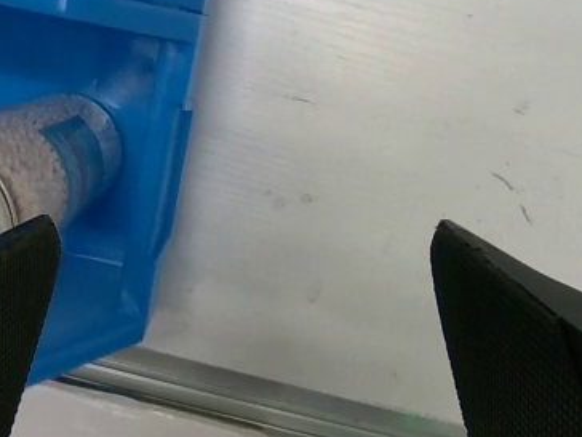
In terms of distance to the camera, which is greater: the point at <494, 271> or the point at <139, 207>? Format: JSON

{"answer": "point at <139, 207>"}

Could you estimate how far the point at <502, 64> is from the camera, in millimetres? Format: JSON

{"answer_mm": 315}

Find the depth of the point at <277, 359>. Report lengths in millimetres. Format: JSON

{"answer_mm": 358}

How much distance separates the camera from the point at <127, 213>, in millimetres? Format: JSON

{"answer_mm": 330}

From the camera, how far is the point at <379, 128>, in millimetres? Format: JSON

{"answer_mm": 323}

